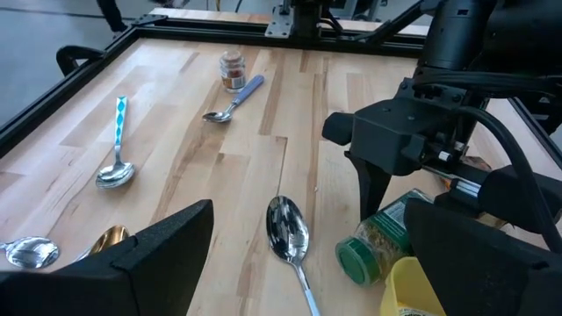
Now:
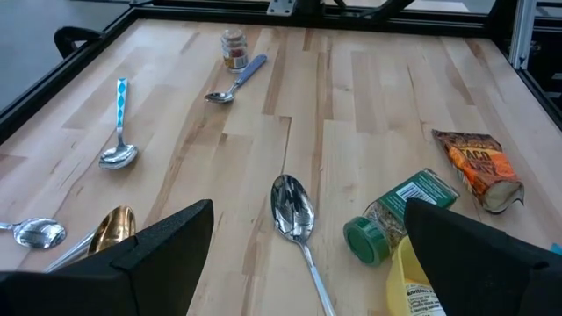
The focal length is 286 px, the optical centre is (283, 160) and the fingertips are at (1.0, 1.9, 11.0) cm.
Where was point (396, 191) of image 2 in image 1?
[384, 210]
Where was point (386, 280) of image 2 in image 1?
[380, 305]
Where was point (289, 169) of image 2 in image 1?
[284, 190]
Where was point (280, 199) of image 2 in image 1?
[275, 221]
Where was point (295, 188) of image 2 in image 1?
[290, 209]
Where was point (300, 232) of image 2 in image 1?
[295, 253]
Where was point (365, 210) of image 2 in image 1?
[356, 229]
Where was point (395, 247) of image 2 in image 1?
[386, 268]
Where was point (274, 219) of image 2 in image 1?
[269, 241]
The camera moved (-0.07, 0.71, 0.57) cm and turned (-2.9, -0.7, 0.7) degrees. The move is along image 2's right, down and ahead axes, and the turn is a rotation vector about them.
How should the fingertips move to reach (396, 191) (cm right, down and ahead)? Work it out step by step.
Same point in image 1: (384, 210)
Lens distortion: small
Corrected for the turn = (384, 210) rotated by (2.9, 0.7, -0.7) degrees = (388, 194)
Parallax in x = 388 − 396 = -8 px, too small to triangulate
Estimated depth ≈ 26.1 cm
Right of the camera = (x − centre x) × depth ÷ focal length = (396 − 283) × 26.1 ÷ 286 = 10.3 cm
Down from the camera = (y − centre y) × depth ÷ focal length = (191 − 160) × 26.1 ÷ 286 = 2.8 cm
Offset = (right, down, depth) − fingertips = (10.3, 2.8, 26.1) − (1.0, 1.9, 11.0) = (9.3, 0.9, 15.1) cm
Between the fingers? no
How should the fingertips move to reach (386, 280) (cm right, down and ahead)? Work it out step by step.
Same point in image 1: (380, 305)
Lens distortion: small
Corrected for the turn = (380, 305) rotated by (2.9, 0.7, -0.7) degrees = (383, 287)
Parallax in y = 287 − 280 = 7 px, too small to triangulate
Estimated depth ≈ 25.2 cm
Right of the camera ≈ 9.2 cm
Down from the camera ≈ 10.7 cm
Offset = (right, down, depth) − fingertips = (9.2, 10.7, 25.2) − (1.0, 1.9, 11.0) = (8.2, 8.8, 14.2) cm
Between the fingers? no
